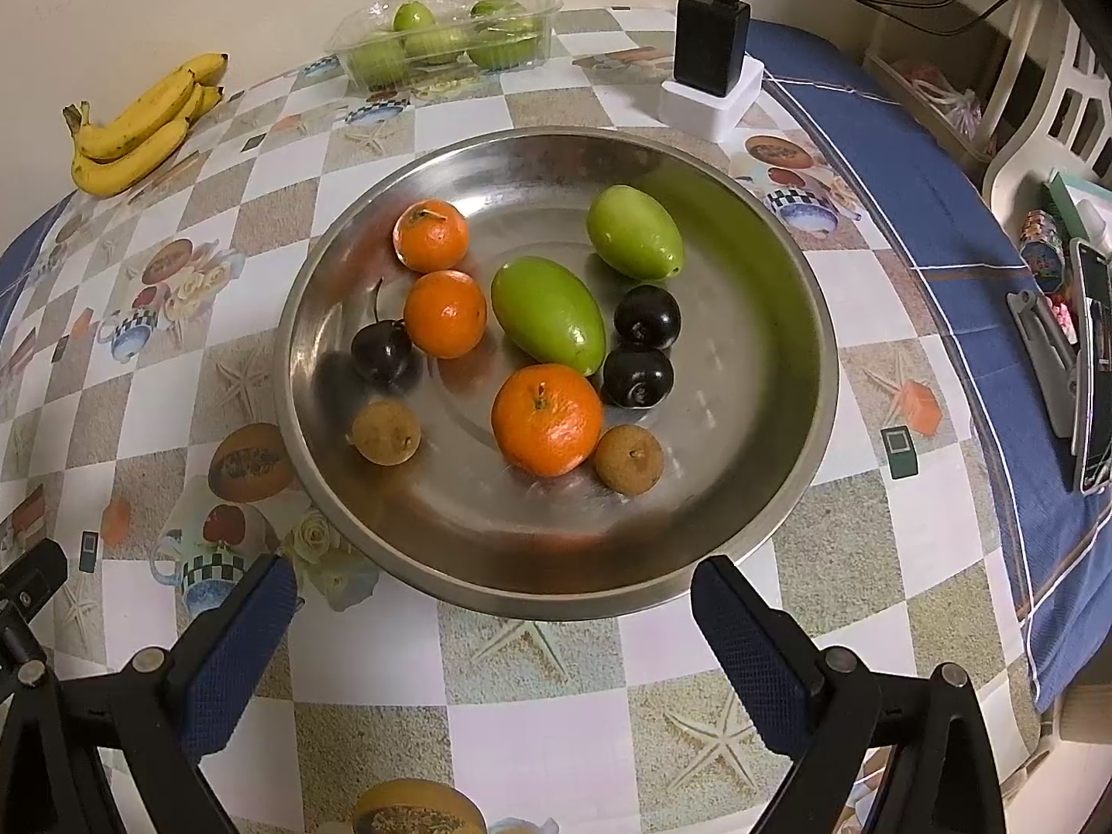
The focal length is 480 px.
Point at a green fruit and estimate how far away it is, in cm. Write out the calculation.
Location: (550, 316)
Edges: (523, 350), (580, 279)
Apparent size = √((580 − 523)² + (350 − 279)²) = 91 px
Real size ≈ 3.6 cm
Depth = focal length × real size ÷ apparent size = 480 × 3.6 ÷ 91 = 19.0 cm
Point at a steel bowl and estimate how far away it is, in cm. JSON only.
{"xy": [485, 536], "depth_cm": 17.8}
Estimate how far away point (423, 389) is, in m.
0.21
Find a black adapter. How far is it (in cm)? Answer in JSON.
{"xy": [701, 67], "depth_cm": 21.4}
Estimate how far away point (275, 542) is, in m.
0.19
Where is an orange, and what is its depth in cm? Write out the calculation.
Location: (546, 410)
Edges: (497, 393), (596, 443)
Apparent size = √((596 − 497)² + (443 − 393)²) = 111 px
Real size ≈ 3.9 cm
Depth = focal length × real size ÷ apparent size = 480 × 3.9 ÷ 111 = 16.9 cm
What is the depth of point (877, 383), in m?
0.17
